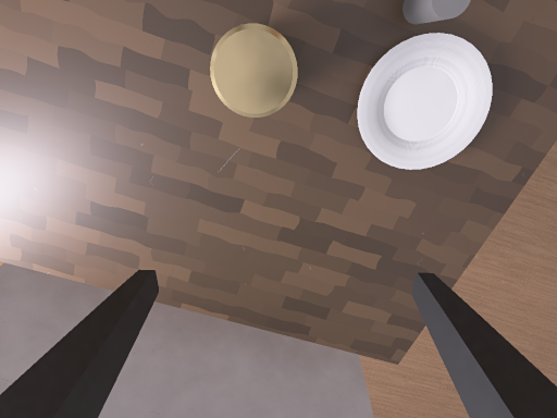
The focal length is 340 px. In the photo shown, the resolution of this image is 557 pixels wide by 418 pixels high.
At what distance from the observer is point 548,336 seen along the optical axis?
1533 mm

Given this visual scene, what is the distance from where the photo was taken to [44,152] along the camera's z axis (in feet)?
1.404

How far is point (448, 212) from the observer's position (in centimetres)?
45.4

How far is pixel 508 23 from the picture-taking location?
356mm

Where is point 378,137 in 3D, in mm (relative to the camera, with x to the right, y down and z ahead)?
(119, -85, 400)

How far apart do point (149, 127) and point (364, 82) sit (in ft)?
0.854

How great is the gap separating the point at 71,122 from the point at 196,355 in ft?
1.451

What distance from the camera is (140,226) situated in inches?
18.61

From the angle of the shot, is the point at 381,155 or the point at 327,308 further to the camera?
the point at 327,308

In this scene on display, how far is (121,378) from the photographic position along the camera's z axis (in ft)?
1.770

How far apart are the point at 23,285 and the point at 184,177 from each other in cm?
44.4

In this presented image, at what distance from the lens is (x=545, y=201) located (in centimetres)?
124.3

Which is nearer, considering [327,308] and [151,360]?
[327,308]

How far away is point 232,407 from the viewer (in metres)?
0.556

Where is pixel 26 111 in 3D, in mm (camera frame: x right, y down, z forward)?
(-305, -118, 406)

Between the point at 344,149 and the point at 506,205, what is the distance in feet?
0.769

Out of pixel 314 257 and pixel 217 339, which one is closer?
pixel 314 257
